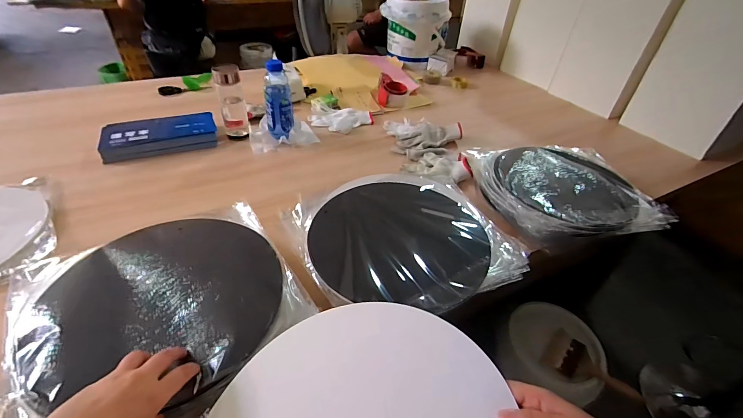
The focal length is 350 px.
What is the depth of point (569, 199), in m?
0.790
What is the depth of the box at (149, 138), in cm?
90.7
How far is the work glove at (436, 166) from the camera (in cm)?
89.7
